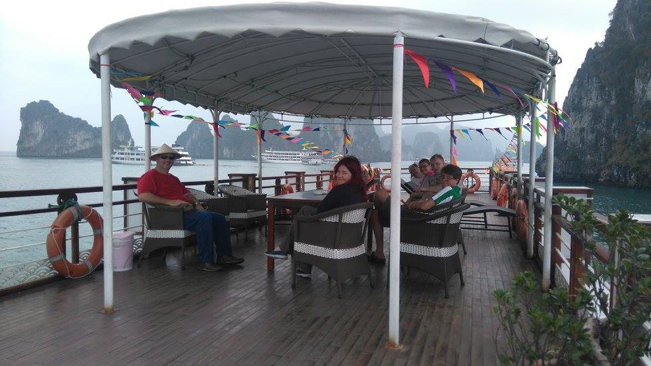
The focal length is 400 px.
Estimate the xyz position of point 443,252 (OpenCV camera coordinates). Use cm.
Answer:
(94, 55, 317)

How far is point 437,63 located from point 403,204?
164 centimetres

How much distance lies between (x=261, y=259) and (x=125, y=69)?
2.28 meters

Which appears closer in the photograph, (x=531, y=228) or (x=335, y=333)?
(x=335, y=333)

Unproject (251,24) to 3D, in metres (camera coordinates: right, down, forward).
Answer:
(-0.42, -0.90, 2.28)

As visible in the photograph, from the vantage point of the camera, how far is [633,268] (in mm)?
1397

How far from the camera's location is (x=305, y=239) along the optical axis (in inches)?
129

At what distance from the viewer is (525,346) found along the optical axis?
5.39ft

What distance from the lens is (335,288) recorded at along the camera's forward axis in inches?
131

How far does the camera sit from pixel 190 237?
157 inches

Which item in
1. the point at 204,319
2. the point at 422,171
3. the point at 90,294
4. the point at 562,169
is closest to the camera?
the point at 204,319

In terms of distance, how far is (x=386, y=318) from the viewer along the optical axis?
105 inches

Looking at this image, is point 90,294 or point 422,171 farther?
point 422,171

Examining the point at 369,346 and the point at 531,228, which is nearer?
the point at 369,346

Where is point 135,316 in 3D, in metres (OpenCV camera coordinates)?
(-1.27, 0.90, 2.68)

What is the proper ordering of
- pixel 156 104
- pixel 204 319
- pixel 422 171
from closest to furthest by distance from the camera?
1. pixel 204 319
2. pixel 156 104
3. pixel 422 171

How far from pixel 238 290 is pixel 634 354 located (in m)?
2.61

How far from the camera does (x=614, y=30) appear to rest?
55656 mm

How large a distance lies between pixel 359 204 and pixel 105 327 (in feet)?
6.15

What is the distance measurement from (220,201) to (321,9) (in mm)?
3392

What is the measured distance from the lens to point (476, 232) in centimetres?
602

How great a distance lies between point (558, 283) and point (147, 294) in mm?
3321

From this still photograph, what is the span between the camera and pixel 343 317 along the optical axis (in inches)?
106
